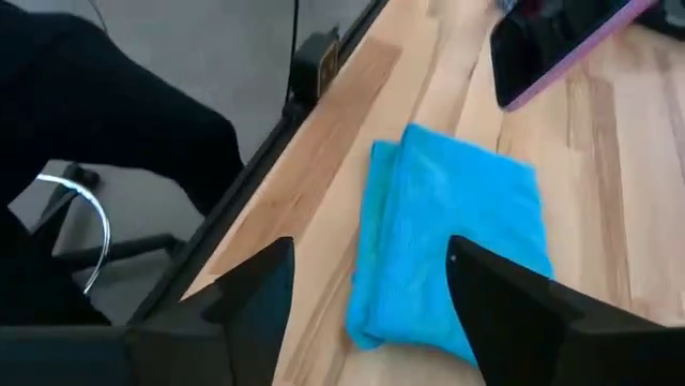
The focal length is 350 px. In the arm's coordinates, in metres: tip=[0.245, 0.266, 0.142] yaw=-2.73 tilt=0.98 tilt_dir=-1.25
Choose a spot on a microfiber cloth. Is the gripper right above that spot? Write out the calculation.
Microfiber cloth: at (457, 191)
Where the gripper would land: (328, 352)
Offset right in the picture ≈ 0.108 m
Offset up in the picture ≈ 0.127 m
Picture right, in the arm's axes = (cos(yaw), sin(yaw)) = (cos(-2.73), sin(-2.73)) = (-0.916, -0.400)
Picture up, in the arm's axes = (-sin(yaw), cos(yaw)) = (0.400, -0.916)
Move = offset right * picture right + offset up * picture up = 0.108 * (-0.916, -0.400) + 0.127 * (0.400, -0.916) = (-0.048, -0.160) m
Target = tip + move = (0.245, 0.266) + (-0.048, -0.160) = (0.197, 0.106) m
Length of the move = sqrt((-0.048)^2 + (-0.160)^2) = 0.167 m
Lined up (within 0.02 m)? 0.167 >= 0.02, so no
